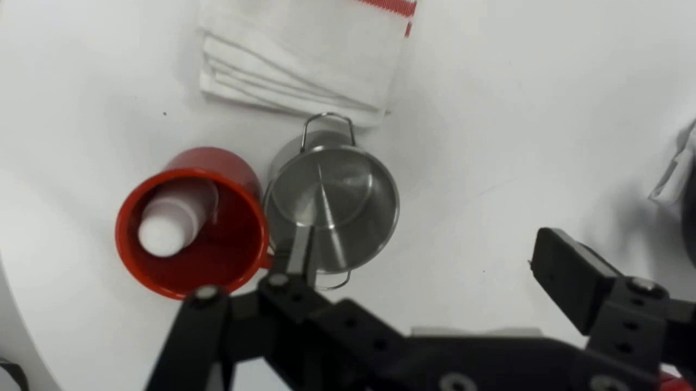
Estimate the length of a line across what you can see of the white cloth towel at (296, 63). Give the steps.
Physical size ≈ 14.2 cm
Opposite edges: (205, 63), (397, 63)
Apparent size = 397 - 205 = 192 px
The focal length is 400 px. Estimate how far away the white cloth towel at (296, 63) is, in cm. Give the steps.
Depth = focal length * physical size / apparent size = 400 * 14.2 / 192 = 29.6 cm
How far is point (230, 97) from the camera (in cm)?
29.5
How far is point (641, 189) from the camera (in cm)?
39.2
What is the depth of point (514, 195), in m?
0.375
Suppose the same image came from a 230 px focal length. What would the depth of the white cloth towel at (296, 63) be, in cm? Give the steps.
Depth = focal length * physical size / apparent size = 230 * 14.2 / 192 = 17.0 cm
